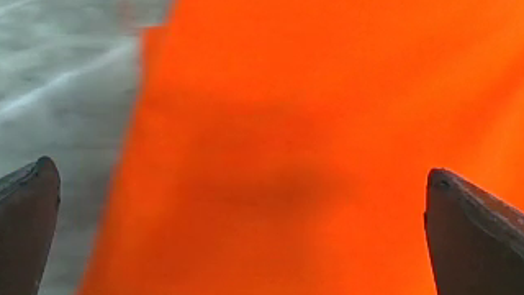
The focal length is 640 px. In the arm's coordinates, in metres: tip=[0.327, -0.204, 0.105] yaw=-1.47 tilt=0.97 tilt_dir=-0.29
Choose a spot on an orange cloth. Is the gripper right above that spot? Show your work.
Orange cloth: pixel (374, 28)
Going straight down, the gripper lands at: (131, 151)
Error right in the image ≈ 0.096 m
Error up in the image ≈ 0.048 m
Image right, in the arm's axes = (cos(yaw), sin(yaw)) = (cos(-1.47), sin(-1.47)) = (0.101, -0.995)
Image up, in the arm's axes = (-sin(yaw), cos(yaw)) = (0.995, 0.101)
Move = error right × image right + error up × image up = 0.096 × (0.101, -0.995) + 0.048 × (0.995, 0.101) = (0.057, -0.091) m
New position = tip + move = (0.327, -0.204) + (0.057, -0.091) = (0.384, -0.295) m
Length of the move = √(0.057² + (-0.091)²) = 0.107 m
Lined up (within 0.02 m)? 0.107 ≥ 0.02, so no
